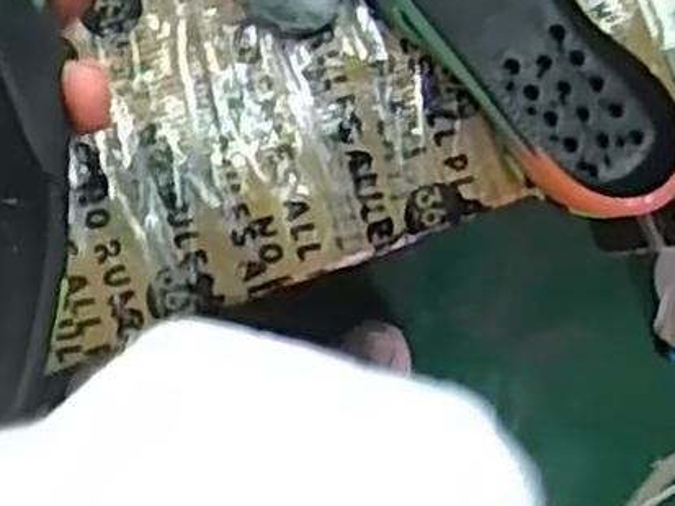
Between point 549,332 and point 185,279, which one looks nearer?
point 185,279

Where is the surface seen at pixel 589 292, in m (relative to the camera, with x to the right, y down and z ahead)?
(0.302, 0.047, 1.355)

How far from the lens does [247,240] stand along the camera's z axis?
1.888ft

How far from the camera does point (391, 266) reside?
127.3 centimetres

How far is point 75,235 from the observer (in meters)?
0.564

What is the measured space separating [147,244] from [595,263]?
0.875 metres

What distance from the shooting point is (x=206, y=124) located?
0.575 metres

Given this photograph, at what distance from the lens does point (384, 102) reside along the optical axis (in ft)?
1.918

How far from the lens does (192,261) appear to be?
22.52 inches

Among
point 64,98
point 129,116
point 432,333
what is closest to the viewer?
point 64,98

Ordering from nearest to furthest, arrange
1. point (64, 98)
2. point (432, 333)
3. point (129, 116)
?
point (64, 98) < point (129, 116) < point (432, 333)

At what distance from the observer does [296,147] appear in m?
0.580

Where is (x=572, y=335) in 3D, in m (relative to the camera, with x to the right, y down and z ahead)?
(0.284, 0.099, 1.361)

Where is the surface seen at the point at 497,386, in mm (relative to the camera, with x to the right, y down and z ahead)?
(193, 160, 1360)

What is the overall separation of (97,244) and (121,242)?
0.013 m

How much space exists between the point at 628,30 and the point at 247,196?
0.750 feet

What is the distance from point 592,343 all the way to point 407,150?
2.717 ft

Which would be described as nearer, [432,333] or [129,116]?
[129,116]

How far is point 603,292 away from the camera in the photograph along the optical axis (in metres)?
1.351

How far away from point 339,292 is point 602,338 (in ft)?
1.067

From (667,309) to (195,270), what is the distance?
0.303m

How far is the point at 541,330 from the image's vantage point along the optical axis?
1.367 m
